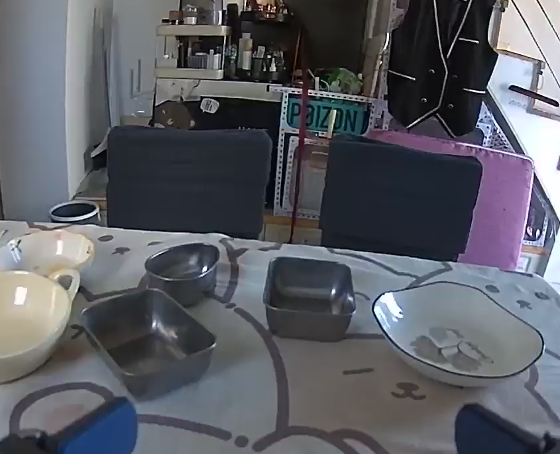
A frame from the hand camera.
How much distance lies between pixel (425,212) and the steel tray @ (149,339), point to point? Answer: 2.8 ft
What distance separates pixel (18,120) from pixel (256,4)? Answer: 4.2 ft
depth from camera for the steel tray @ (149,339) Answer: 1.8 ft
